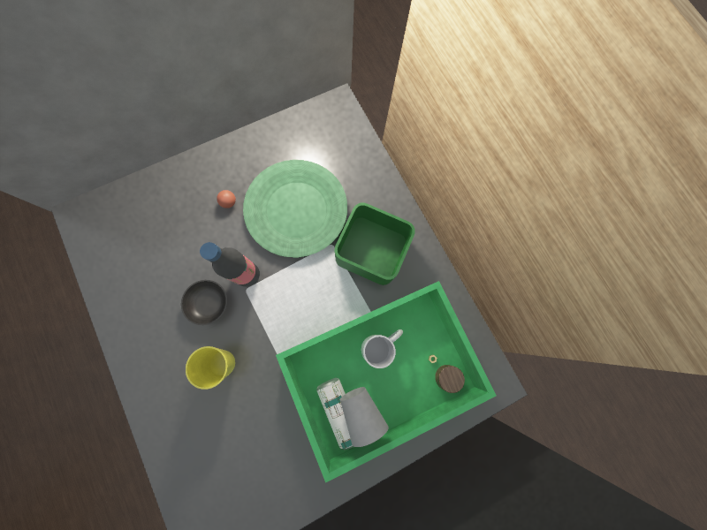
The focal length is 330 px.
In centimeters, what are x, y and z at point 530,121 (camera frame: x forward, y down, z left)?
(62.0, -27.0, -33.3)

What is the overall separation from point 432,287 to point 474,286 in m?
0.526

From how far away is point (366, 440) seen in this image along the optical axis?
0.612 metres

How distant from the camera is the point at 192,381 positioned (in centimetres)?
65.2

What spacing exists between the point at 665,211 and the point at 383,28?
6.262ft

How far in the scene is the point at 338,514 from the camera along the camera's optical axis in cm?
100.1

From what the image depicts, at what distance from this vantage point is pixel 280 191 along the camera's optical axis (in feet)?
2.709

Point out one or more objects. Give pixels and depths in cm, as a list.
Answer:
- cylinder (450, 378): 71.8 cm
- ball (225, 199): 77.8 cm
- bin (374, 244): 80.6 cm
- cup (209, 367): 73.1 cm

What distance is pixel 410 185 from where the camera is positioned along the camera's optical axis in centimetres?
128.4

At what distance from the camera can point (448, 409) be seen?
2.241ft

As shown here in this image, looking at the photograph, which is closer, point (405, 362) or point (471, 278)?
point (405, 362)

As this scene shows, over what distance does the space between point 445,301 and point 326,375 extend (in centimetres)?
31.2

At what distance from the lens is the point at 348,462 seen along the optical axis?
0.645 metres

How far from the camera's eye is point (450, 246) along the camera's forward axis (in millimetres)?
1203

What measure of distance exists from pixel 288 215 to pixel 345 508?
904 millimetres

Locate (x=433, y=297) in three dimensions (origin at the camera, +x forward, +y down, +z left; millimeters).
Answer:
(762, 75, -185)

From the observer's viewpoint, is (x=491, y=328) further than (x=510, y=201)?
Yes

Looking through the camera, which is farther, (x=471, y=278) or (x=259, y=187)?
(x=471, y=278)
